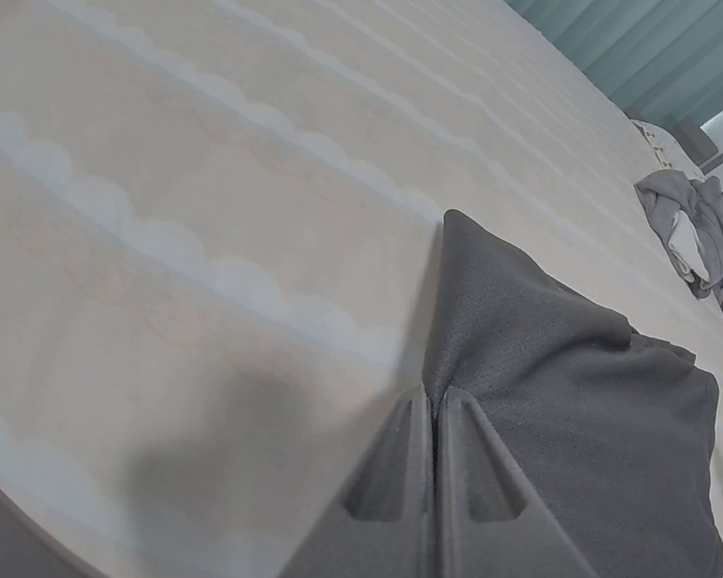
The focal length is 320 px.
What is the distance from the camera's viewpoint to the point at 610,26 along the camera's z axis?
2.756 feet

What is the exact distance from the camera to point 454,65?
0.848 feet

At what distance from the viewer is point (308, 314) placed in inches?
4.55

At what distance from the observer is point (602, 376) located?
0.483 ft

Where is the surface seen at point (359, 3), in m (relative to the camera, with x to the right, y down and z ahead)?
(-0.015, -0.256, 0.227)

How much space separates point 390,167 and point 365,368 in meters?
0.102

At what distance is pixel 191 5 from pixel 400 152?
0.159 m

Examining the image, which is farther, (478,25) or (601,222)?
(478,25)

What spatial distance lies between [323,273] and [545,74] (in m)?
0.611

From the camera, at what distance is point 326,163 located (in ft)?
0.472

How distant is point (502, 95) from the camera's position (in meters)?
0.281

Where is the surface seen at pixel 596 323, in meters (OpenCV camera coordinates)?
(0.125, 0.023, 0.148)

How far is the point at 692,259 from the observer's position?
331 mm

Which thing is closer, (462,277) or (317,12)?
(462,277)

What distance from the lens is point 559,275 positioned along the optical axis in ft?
0.632

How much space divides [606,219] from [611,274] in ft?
0.304

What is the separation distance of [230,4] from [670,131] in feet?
6.651

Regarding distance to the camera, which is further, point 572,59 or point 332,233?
point 572,59

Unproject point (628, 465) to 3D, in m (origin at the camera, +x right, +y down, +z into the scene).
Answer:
(0.135, 0.104, 0.129)

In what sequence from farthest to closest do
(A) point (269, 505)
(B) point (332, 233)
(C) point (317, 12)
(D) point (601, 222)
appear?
(D) point (601, 222), (C) point (317, 12), (B) point (332, 233), (A) point (269, 505)

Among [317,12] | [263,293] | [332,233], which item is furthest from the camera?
[317,12]

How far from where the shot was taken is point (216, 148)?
0.402 feet
